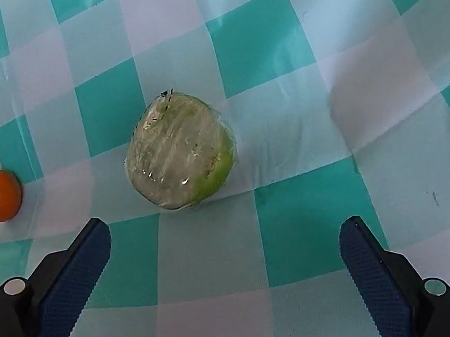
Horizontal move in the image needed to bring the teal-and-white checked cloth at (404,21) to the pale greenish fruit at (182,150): left.
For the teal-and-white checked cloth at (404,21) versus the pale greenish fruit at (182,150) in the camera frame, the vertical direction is up.
